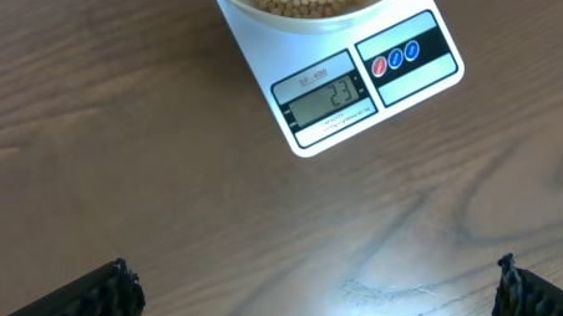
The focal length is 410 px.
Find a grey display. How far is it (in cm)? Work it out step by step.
Location: (336, 95)
Opposite edges: (294, 116), (353, 87)
Size in pixels = √((353 - 294)² + (116 - 87)²) = 66 px
Real size ≈ 5.1 cm
Distance = focal length × real size / size in pixels = 410 × 5.1 / 66 = 31.7 cm
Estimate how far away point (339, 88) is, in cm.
31.2
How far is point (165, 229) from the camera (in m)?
0.318
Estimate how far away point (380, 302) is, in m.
0.315
